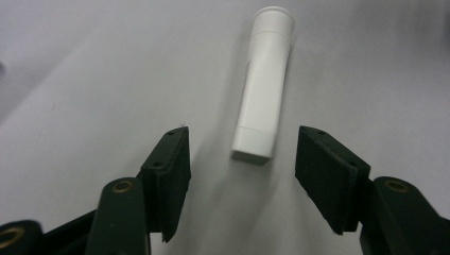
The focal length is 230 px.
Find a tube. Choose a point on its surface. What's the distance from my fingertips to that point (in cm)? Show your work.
Where the fingertips would meet: pixel (244, 142), depth ≈ 11.4 cm
Tube: pixel (262, 90), depth ≈ 11.8 cm
Forward = object depth - fingertip depth = 11.8 - 11.4 = 0.4 cm
Right of the fingertips ≈ 1.0 cm
Down from the fingertips ≈ -2.6 cm
Distance = √(forward² + right² + down²) = √(0.4² + 1.0² + (-2.6)²) = 2.8 cm
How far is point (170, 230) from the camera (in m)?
0.069
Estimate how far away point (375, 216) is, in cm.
6.0
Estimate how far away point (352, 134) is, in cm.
13.6
